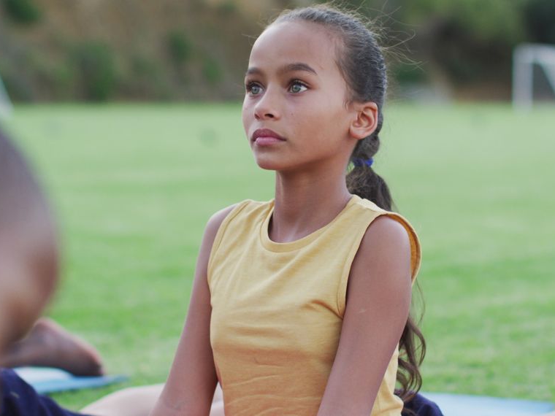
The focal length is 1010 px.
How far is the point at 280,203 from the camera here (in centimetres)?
216

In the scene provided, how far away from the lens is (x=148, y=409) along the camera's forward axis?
286 centimetres

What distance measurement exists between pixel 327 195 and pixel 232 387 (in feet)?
1.45

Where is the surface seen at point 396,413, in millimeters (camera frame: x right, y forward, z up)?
(247, 2096, -428)

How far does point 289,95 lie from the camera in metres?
2.05

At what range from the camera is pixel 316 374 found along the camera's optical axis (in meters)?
2.00

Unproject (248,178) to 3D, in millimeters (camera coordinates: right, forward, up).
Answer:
(-302, 10628, 311)

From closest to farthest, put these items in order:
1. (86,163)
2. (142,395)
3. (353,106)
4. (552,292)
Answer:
(353,106)
(142,395)
(552,292)
(86,163)

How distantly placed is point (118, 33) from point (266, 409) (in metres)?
37.4

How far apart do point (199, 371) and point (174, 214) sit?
5739 mm

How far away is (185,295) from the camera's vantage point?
502 centimetres

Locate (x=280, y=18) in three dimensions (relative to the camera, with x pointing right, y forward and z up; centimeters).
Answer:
(1, 217, 41)

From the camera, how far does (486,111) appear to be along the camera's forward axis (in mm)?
31618

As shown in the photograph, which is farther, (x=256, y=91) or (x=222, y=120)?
(x=222, y=120)

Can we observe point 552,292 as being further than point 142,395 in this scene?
Yes

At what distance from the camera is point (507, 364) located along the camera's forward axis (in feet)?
12.3

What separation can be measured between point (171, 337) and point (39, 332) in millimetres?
941

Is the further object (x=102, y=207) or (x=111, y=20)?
(x=111, y=20)

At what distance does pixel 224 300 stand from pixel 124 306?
276cm

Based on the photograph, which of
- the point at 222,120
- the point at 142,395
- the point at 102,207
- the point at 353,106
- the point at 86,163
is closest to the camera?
the point at 353,106

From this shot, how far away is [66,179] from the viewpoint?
10.5 m

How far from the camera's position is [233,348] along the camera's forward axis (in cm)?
206

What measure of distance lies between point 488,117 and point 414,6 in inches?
795
